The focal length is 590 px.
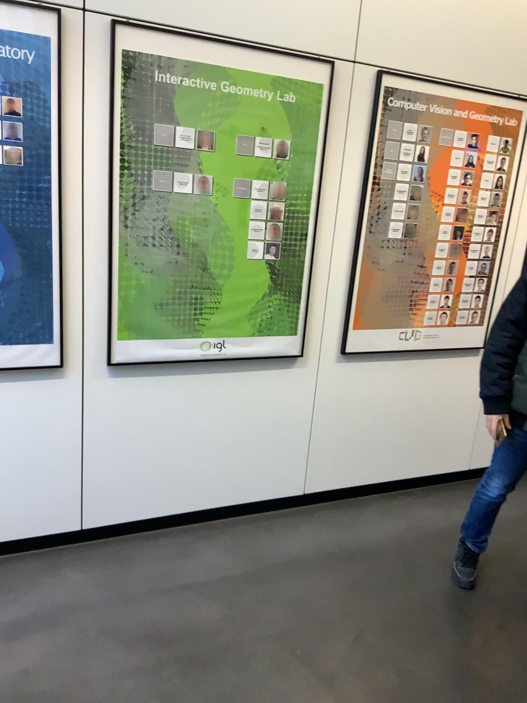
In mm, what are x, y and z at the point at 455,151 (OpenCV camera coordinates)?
(938, -936, 2842)

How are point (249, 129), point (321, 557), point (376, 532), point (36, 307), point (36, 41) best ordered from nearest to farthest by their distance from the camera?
1. point (36, 41)
2. point (36, 307)
3. point (249, 129)
4. point (321, 557)
5. point (376, 532)

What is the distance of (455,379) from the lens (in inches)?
130

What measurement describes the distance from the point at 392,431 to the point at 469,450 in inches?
23.8

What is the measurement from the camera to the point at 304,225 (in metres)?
2.62

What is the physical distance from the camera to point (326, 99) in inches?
98.6

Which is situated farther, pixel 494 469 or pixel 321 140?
pixel 321 140

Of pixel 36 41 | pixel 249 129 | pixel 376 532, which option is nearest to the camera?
pixel 36 41

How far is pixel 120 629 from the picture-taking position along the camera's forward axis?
214 cm

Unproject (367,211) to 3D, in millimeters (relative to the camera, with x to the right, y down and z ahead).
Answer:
(494, -621, 2746)

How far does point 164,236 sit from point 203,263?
0.20 m

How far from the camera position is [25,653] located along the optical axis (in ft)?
6.51

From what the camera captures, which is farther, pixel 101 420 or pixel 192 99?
pixel 101 420

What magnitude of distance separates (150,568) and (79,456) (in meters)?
0.57

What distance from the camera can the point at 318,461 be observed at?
3055 mm

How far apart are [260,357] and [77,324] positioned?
0.84 metres

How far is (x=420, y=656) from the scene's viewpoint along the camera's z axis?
2.14 meters

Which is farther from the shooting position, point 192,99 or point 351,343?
point 351,343

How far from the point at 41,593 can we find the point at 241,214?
1.72m

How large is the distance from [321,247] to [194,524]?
1.44 metres

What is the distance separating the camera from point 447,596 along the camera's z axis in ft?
8.16

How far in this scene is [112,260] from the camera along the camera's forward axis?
2.34m

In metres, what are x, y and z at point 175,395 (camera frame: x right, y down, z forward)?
(-0.39, 0.23, 2.62)
